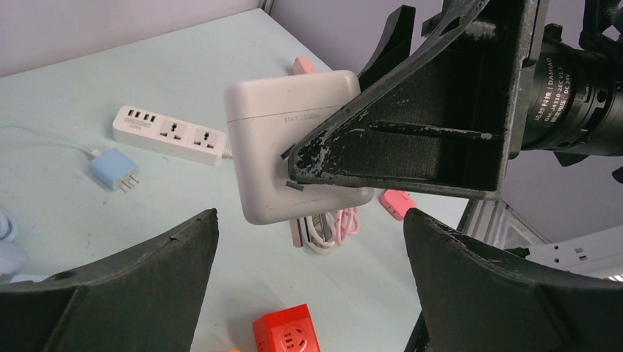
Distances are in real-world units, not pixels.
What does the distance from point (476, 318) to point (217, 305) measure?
1.270 ft

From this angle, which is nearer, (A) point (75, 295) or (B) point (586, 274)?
(A) point (75, 295)

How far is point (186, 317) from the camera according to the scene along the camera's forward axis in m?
0.111

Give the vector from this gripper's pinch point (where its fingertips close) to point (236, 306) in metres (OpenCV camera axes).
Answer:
(-0.101, 0.153, 0.267)

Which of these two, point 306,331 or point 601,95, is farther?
point 306,331

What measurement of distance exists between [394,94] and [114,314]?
113mm

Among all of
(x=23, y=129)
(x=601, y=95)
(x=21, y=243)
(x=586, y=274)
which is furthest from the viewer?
(x=23, y=129)

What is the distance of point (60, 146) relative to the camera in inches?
17.08

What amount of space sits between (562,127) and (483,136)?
0.250 feet

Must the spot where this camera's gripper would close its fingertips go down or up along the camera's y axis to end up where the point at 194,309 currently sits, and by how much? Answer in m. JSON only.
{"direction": "down", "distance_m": 0.031}

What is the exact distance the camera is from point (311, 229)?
0.490m

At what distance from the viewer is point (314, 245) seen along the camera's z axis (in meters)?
0.495

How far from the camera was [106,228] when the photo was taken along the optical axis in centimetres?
40.3

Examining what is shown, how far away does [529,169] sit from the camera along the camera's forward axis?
708 millimetres

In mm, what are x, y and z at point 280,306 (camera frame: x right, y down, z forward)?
(-47, 182, 438)

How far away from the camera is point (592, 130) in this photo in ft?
0.545

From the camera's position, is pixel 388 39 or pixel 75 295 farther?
pixel 388 39

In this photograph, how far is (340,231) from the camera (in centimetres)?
47.6

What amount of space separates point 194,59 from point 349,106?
598 mm

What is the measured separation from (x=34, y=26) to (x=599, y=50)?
2.075ft

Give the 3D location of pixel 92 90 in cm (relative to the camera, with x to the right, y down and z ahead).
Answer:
(-35.3, -13.7, 49.8)

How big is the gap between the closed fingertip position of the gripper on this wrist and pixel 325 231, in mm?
355

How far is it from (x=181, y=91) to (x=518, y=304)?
23.80 inches

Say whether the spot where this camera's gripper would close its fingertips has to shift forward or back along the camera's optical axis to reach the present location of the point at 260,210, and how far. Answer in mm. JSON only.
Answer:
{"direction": "back", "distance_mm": 23}

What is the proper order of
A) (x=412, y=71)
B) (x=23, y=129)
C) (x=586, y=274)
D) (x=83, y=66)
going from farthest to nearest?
(x=83, y=66) → (x=23, y=129) → (x=586, y=274) → (x=412, y=71)

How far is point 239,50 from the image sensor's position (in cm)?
69.2

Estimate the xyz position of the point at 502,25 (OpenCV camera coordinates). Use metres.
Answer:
(0.072, -0.057, 0.118)
